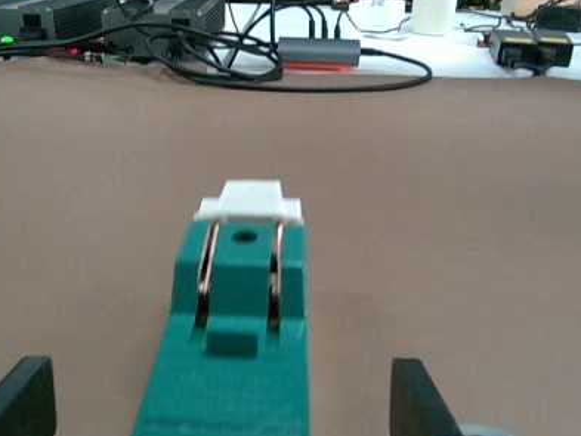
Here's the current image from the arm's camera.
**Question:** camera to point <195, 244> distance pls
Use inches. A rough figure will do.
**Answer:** Point <195, 244> sits about 7in away.

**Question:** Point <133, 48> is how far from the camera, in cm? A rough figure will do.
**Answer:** Depth: 63cm.

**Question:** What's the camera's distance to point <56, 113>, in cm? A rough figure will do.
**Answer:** 46cm.

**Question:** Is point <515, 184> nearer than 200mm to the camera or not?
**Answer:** nope

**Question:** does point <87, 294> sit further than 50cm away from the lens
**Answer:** nope

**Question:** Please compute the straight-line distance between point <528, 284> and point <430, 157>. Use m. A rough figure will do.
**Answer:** My estimate is 0.15m.

